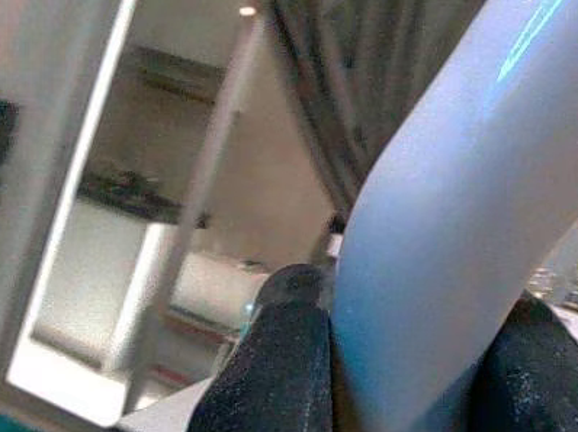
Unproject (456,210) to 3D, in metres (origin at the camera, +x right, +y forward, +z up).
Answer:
(0.018, 0.062, 0.001)

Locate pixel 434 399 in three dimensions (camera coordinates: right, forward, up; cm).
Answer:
(1.7, 6.8, -2.2)

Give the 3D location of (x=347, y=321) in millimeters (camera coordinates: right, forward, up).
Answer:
(7, 70, -13)

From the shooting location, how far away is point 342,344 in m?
0.071

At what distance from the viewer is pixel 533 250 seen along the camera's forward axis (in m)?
0.065

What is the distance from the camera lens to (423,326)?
0.214ft

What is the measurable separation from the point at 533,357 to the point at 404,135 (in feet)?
0.095

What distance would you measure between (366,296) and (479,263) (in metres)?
0.014

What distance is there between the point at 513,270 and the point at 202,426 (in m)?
0.037

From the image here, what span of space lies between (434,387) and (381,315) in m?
0.011

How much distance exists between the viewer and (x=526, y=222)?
0.063 m

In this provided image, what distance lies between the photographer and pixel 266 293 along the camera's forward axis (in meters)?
0.090

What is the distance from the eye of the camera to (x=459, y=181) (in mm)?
62

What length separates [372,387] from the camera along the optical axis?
70 millimetres

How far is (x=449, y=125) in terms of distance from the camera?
0.061 metres

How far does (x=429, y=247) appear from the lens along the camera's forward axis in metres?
0.063
